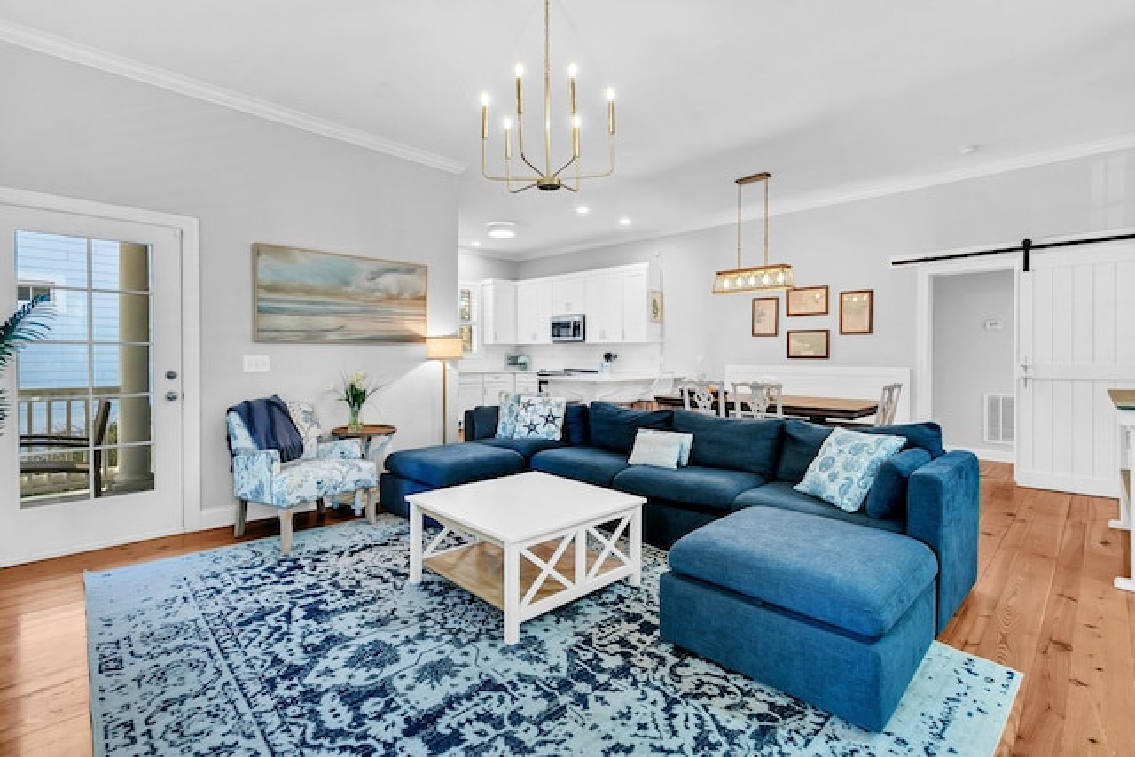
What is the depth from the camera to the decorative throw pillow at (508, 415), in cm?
480.5
